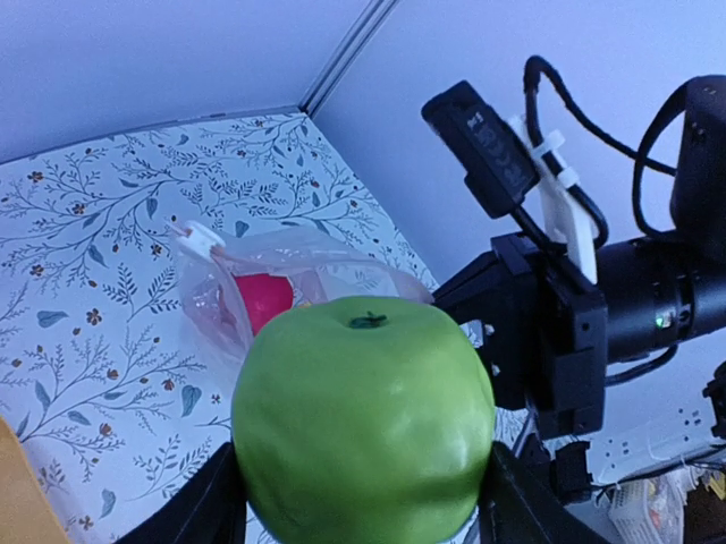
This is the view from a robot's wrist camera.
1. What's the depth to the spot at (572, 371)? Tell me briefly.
It's roughly 4.7 inches from the lens.
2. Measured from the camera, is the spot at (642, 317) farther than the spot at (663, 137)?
no
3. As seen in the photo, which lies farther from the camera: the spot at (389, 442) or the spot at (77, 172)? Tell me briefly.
The spot at (77, 172) is the farther one.
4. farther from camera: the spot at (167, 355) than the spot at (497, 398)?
yes
